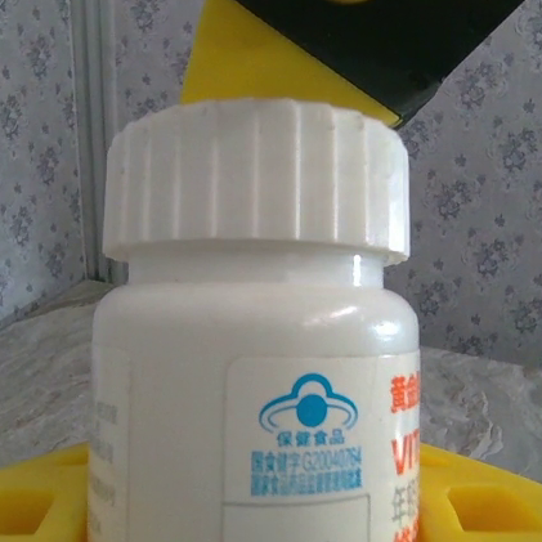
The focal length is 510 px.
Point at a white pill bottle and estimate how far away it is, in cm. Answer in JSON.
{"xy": [255, 438], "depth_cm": 4.9}
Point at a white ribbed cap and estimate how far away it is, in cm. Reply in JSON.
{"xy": [227, 170], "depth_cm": 5.2}
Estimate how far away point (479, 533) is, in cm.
6.0
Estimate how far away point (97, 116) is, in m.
0.690
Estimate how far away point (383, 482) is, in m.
0.053
